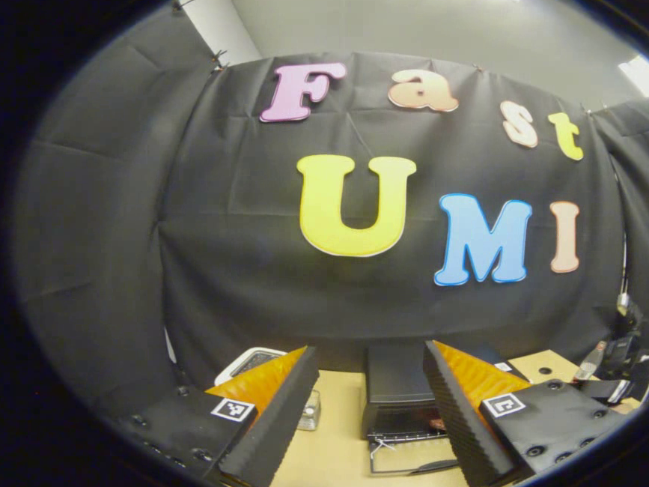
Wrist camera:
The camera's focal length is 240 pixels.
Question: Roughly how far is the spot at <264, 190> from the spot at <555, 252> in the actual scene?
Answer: 108.3 cm

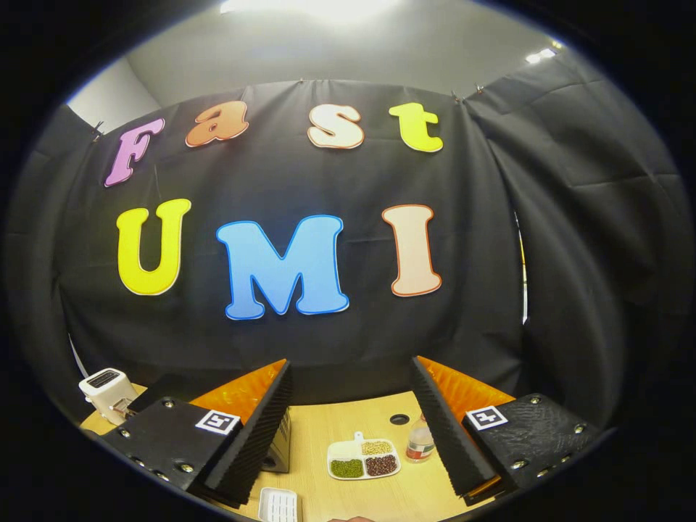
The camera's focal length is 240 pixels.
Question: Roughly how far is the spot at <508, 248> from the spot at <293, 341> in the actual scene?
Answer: 75.6 cm

